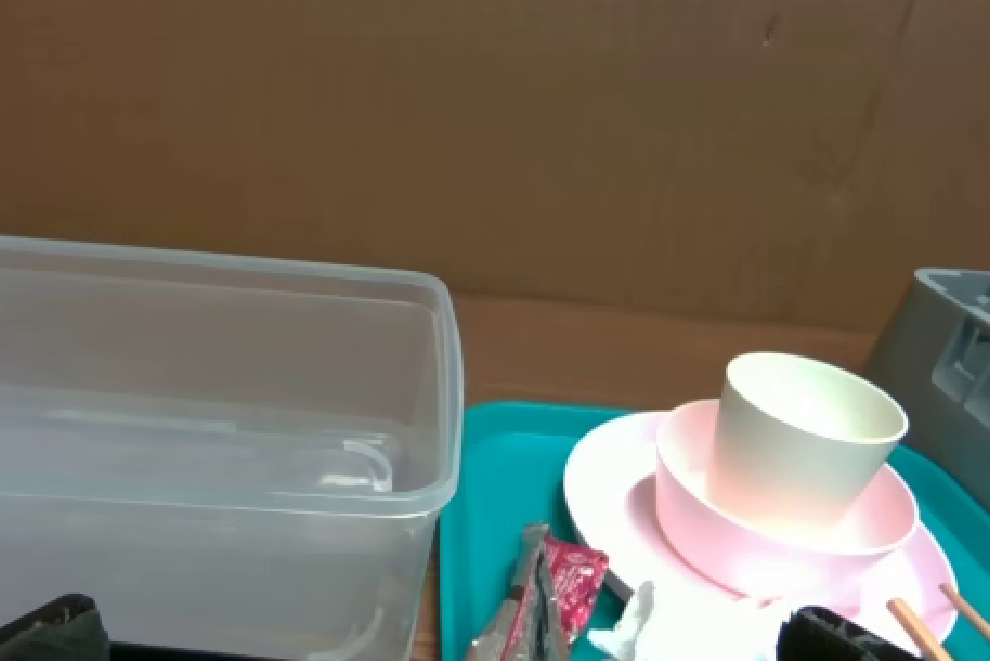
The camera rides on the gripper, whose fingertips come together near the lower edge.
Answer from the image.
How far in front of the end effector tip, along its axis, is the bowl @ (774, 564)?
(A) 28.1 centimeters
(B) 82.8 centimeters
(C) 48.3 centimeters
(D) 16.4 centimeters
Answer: D
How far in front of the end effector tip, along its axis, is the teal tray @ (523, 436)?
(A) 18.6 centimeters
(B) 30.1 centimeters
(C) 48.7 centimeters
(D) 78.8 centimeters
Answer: B
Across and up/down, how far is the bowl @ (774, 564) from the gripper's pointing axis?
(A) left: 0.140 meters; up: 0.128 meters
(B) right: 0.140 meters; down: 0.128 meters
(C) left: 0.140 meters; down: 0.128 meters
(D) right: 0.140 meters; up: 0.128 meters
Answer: B
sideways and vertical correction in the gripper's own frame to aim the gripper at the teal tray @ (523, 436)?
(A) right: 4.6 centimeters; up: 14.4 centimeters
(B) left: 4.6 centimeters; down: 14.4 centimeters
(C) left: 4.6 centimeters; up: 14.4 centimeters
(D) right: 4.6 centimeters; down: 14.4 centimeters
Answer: D
